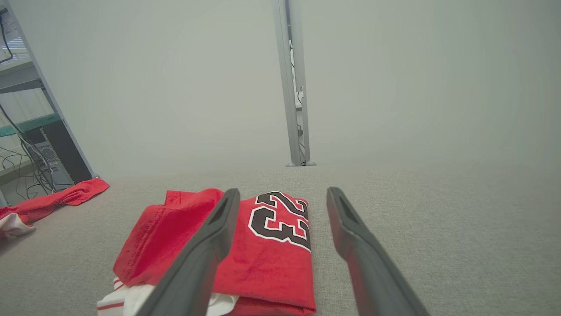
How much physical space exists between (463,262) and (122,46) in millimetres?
1038

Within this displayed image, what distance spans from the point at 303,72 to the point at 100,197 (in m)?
0.628

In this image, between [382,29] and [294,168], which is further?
[382,29]

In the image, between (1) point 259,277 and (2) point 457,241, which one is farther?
(2) point 457,241

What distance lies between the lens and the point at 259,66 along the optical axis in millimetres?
681

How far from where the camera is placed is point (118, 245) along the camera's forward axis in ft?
0.979

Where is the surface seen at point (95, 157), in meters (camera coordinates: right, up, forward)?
(-0.853, 0.083, 0.981)

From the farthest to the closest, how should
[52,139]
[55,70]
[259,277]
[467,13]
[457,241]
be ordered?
[52,139], [55,70], [467,13], [457,241], [259,277]

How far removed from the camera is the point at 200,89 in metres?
0.748

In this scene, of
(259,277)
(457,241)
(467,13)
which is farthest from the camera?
(467,13)

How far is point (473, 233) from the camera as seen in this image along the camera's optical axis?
24.1cm

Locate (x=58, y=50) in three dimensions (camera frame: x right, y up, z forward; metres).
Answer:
(-0.837, 0.471, 0.770)

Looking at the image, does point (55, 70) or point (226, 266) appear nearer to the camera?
point (226, 266)

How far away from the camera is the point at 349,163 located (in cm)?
78.1

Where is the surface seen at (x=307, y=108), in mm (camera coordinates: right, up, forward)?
(90, 225, 726)

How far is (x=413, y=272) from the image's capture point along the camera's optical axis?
0.680 feet

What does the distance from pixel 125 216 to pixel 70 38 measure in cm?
83.9

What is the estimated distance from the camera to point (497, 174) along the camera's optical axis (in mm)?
353

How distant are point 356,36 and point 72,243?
78.1cm

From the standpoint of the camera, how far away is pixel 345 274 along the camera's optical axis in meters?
0.214

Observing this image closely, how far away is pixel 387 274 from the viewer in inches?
2.42

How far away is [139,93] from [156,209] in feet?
2.508

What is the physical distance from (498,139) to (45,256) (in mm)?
1107
